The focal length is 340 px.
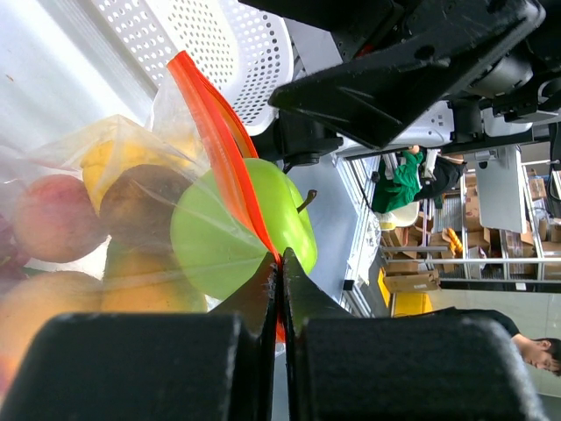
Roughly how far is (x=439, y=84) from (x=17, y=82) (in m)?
0.323

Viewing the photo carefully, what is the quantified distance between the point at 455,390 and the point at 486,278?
459.1cm

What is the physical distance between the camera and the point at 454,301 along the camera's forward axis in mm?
4042

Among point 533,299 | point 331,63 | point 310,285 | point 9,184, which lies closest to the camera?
point 310,285

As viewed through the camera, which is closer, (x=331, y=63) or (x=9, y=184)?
(x=9, y=184)

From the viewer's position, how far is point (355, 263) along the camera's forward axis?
94.4 cm

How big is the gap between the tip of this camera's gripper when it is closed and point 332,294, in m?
0.680

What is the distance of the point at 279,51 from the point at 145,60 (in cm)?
23.4

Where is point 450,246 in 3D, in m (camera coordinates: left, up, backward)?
(-1.922, -0.386, -3.913)

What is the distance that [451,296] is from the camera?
13.354 ft

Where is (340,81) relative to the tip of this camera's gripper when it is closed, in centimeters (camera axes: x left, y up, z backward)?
(-3.3, 8.9, -3.6)

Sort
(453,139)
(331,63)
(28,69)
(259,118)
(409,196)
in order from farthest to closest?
(409,196)
(331,63)
(453,139)
(259,118)
(28,69)

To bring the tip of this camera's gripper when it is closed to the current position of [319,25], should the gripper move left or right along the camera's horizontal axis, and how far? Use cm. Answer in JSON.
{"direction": "right", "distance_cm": 2.9}

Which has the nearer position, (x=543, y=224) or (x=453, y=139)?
(x=453, y=139)

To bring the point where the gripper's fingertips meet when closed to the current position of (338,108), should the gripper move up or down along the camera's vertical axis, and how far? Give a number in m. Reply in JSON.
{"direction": "up", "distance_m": 0.080}

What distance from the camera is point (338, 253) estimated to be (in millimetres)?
844

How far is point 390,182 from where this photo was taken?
1.415 m

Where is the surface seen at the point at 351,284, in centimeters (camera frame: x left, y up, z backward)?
(-16.7, -17.6, -84.7)

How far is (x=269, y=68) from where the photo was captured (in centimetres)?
53.2

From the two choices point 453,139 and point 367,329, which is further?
point 453,139

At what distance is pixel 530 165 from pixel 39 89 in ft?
15.452

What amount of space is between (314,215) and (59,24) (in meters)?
0.537

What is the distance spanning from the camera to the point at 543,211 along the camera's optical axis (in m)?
3.735

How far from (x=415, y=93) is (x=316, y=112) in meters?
0.057

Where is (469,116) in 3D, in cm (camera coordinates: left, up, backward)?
(-27.4, 14.3, -50.0)

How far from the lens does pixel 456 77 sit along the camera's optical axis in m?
0.174

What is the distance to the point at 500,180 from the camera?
957 mm
